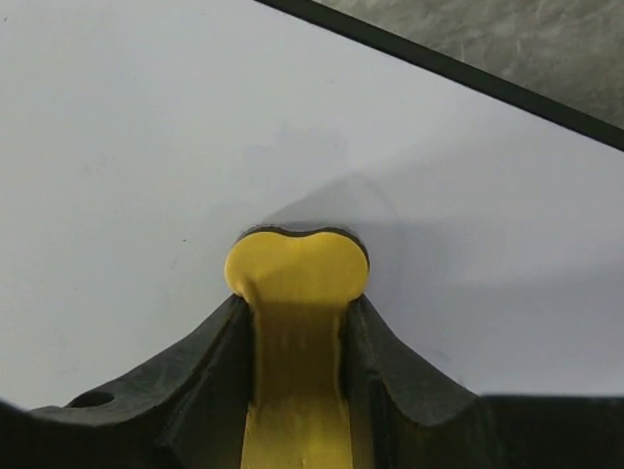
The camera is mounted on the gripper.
Depth reading at the spot at pixel (478, 137)? Use m.
0.146 m
Find the depth of the eraser seen at (294, 272). Use m.
0.129 m
Guess how far the spot at pixel (218, 325) is from the lens. Use m.
0.112 m
What depth would a depth sensor at the camera report for the spot at pixel (441, 283)? Use m.
0.155 m
Checking: how far is the spot at pixel (73, 349) from my camera right now? Use m.
0.155 m
I need to know which of the spot at pixel (467, 417) and the spot at pixel (79, 33) is farther from the camera.
the spot at pixel (79, 33)
